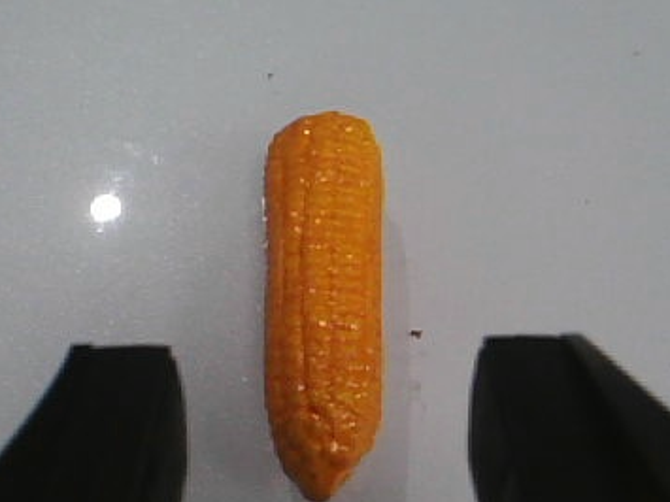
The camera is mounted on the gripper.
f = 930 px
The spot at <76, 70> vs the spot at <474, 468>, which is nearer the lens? spot at <474, 468>
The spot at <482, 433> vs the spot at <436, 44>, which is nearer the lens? spot at <482, 433>
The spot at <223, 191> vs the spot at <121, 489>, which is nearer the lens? spot at <121, 489>
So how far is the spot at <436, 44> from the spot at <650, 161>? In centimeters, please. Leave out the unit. 10.3
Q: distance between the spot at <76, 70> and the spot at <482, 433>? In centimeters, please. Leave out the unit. 32.7
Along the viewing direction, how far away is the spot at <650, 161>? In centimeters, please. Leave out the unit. 38.6
